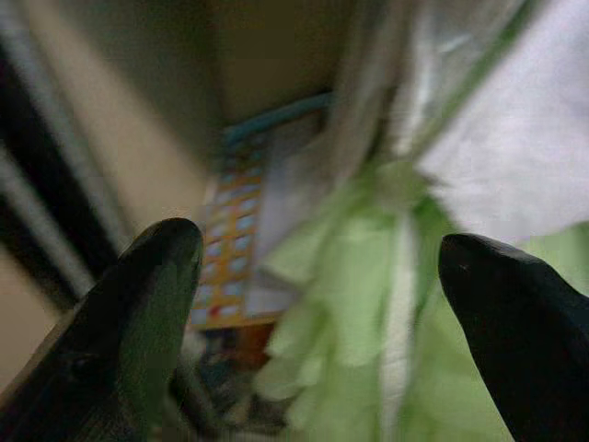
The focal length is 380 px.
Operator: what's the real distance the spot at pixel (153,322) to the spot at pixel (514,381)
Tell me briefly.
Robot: That's roughly 3 inches.
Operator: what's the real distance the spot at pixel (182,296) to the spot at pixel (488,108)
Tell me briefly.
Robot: That's roughly 6 inches.
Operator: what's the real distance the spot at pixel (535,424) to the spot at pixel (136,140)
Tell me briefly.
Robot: That's roughly 18 inches.
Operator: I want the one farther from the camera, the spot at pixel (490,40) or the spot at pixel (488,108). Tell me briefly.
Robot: The spot at pixel (490,40), it's more distant.
